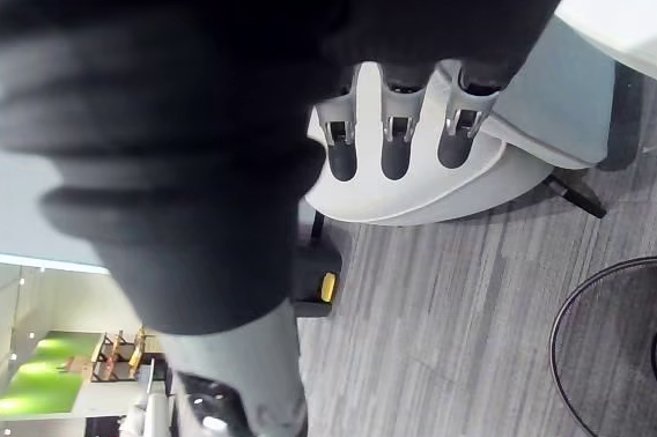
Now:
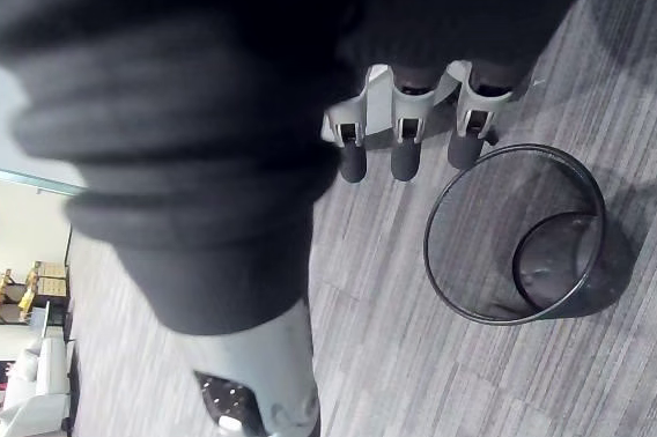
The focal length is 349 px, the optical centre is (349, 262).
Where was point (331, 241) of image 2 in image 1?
[416, 314]
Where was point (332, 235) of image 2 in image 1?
[416, 309]
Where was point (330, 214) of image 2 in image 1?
[412, 287]
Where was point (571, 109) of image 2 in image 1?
out of view
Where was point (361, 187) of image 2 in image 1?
[444, 260]
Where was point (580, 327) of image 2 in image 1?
out of view
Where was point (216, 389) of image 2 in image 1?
on the gripper
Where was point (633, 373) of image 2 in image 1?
out of view
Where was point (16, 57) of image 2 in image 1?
on the gripper
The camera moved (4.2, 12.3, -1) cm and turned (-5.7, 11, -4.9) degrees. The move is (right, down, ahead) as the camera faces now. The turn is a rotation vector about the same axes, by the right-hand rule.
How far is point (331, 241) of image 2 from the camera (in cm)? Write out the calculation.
Same point in image 1: (416, 314)
Lens distortion: small
Corrected for the turn = (416, 314) rotated by (5.7, -11, 4.9) degrees = (345, 281)
Shift in y = 281 - 241 = 40 px
Pixels from centre = 281 - 262 = 19 px
Depth = (focal length * move down - pixels from centre * move ahead) / shift = (349 * 12.3 - 19 * (-1)) / 40 = (4292.7 - (-19)) / 40 = 4311.7 / 40 = 107.8 cm
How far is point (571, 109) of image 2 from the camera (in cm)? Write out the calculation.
Same point in image 1: out of view, so can't triangulate
Depth: about 61.3 cm
